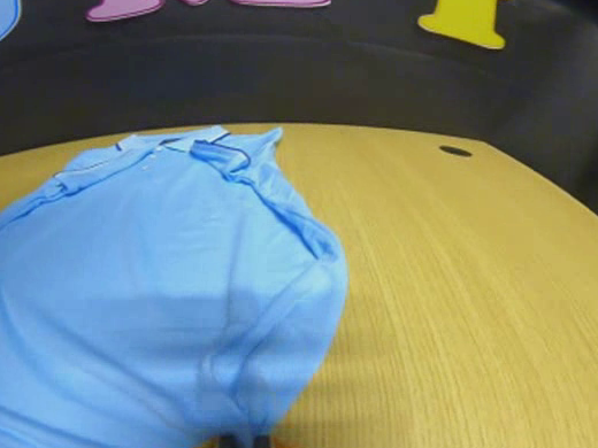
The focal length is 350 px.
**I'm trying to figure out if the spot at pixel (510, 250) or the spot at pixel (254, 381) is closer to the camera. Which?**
The spot at pixel (254, 381).

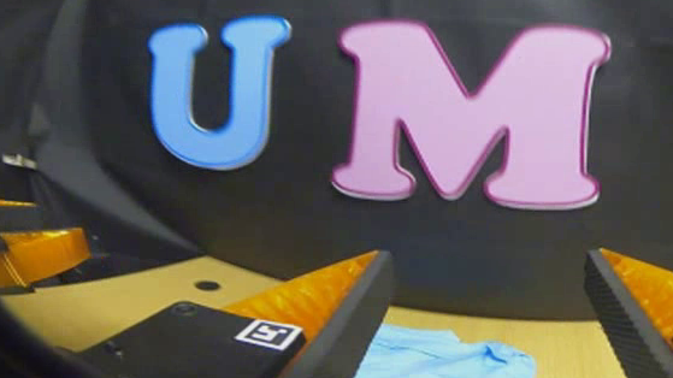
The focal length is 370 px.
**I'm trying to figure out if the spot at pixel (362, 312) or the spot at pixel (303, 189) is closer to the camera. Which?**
The spot at pixel (362, 312).

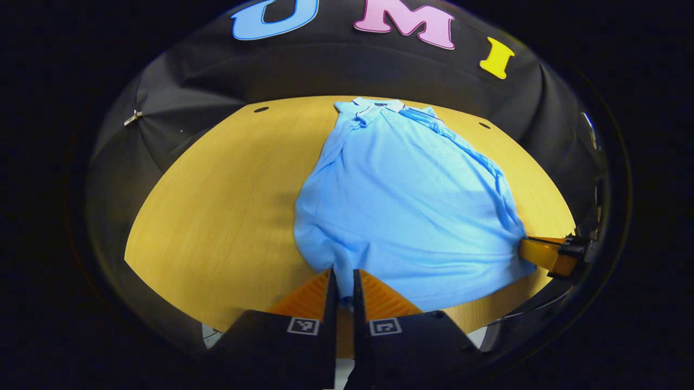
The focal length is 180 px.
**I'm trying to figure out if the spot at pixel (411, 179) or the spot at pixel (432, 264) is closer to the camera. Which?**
The spot at pixel (432, 264).

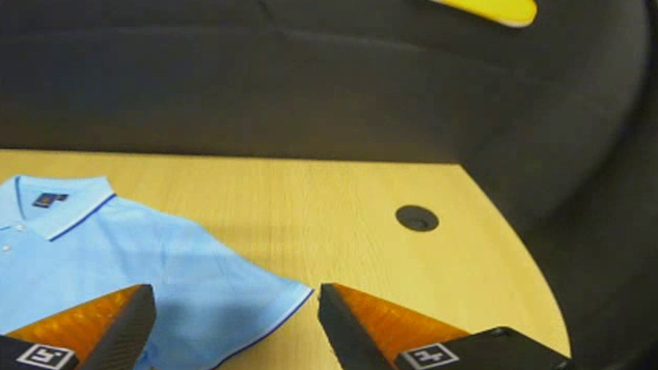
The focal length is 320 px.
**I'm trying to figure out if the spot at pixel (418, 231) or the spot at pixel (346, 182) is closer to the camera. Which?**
The spot at pixel (418, 231).

